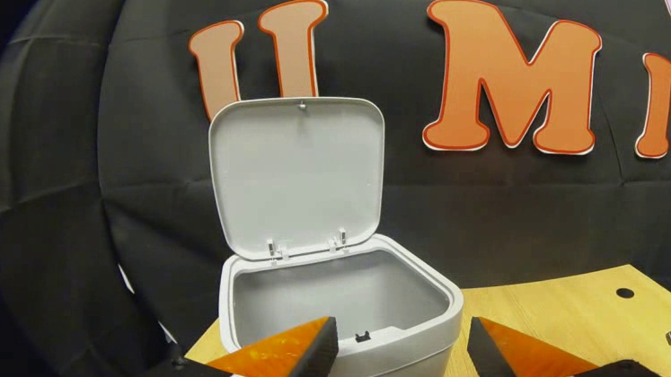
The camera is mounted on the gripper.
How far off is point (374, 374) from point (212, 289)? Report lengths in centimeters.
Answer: 67.0 centimeters
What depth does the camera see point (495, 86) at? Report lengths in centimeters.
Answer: 41.2 centimeters
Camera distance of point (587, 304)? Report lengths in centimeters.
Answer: 44.1 centimeters
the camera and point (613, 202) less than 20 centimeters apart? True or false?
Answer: false
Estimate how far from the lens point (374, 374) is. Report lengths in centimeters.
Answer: 19.4 centimeters
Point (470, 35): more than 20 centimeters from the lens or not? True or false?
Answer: true
